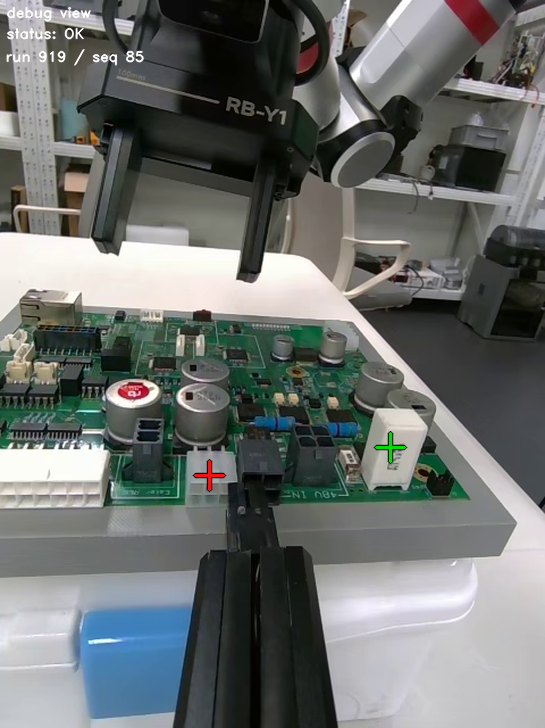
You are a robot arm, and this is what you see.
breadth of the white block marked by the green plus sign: 1.6 centimeters
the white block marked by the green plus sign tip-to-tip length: 2.6 centimeters
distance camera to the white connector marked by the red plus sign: 12.5 centimeters
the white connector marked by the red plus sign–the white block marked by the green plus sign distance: 5.5 centimeters
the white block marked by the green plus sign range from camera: 13.5 centimeters
